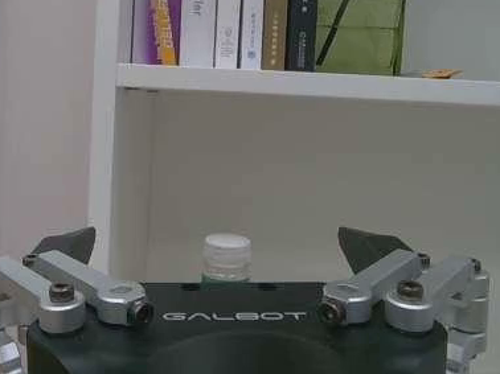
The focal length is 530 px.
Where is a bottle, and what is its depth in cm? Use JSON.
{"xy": [225, 250], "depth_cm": 42.4}
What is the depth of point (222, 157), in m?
0.641
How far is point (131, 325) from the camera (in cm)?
12.7
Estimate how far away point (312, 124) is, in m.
0.635
